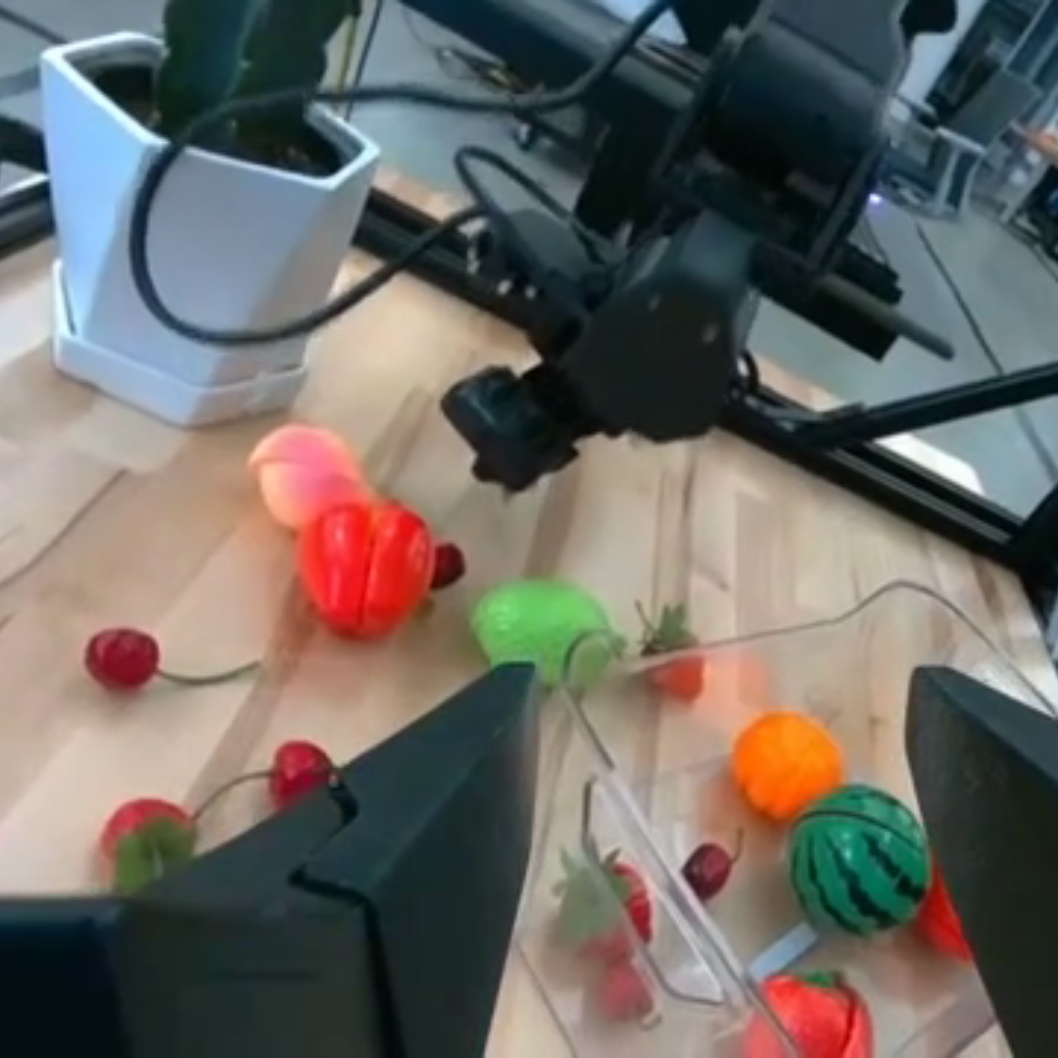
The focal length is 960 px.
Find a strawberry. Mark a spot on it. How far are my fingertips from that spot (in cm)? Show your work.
Where the fingertips would meet: at (727, 705), depth ≈ 11.0 cm
Strawberry: at (603, 915), depth ≈ 37.1 cm
Ahead = object depth − fingertip depth = 37.1 − 11.0 = 26.1 cm
Right of the fingertips ≈ -2.4 cm
Down from the fingertips ≈ 12.8 cm
Straight-line distance = √(ahead² + right² + down²) = √(26.1² + (-2.4)² + 12.8²) = 29.2 cm
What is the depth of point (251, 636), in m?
0.396
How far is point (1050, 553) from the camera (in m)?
0.792
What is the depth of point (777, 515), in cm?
69.3
